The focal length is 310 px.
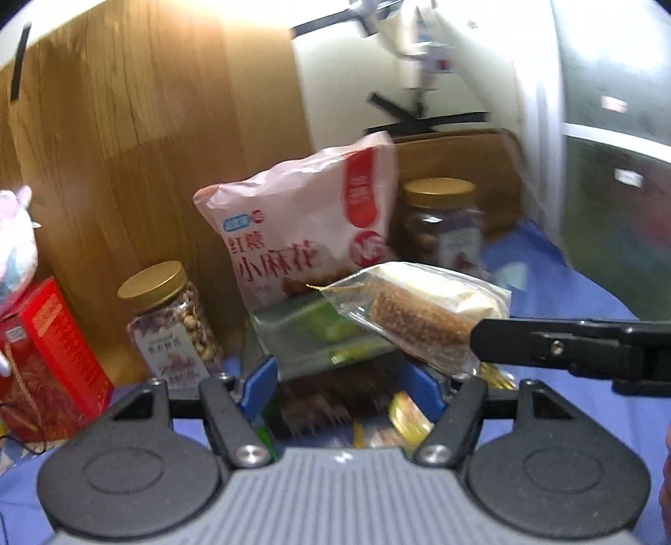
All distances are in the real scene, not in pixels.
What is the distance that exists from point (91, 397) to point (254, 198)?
34.1 centimetres

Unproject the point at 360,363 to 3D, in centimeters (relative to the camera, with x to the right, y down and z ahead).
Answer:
(1.4, 6.2, 24.5)

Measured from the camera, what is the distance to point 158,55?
24.0 cm

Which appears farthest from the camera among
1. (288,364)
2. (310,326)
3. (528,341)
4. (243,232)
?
(243,232)

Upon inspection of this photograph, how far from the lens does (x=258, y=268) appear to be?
0.344 meters

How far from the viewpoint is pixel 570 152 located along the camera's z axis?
15.65 inches

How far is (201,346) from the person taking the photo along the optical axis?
1.082 ft

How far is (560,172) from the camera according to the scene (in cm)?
43.3

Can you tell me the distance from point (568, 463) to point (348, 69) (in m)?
0.441

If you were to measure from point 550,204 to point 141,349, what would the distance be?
0.682 meters

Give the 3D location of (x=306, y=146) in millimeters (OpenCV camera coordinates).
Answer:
(-47, -178, 367)

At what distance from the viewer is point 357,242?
0.349 metres

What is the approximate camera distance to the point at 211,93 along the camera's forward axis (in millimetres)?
291

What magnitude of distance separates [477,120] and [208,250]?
0.460m

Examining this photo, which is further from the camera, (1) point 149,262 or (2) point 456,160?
(2) point 456,160

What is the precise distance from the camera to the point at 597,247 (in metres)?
0.412

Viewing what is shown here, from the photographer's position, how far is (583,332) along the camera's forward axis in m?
0.085

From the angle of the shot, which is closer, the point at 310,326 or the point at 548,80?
the point at 310,326

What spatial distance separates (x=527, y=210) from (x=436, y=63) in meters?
0.356

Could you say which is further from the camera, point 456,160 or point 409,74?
point 456,160

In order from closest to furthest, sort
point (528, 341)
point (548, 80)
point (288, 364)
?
point (528, 341)
point (288, 364)
point (548, 80)

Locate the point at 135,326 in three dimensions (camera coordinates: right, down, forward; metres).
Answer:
(-0.229, 0.044, 0.286)

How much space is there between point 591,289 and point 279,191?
0.448 m
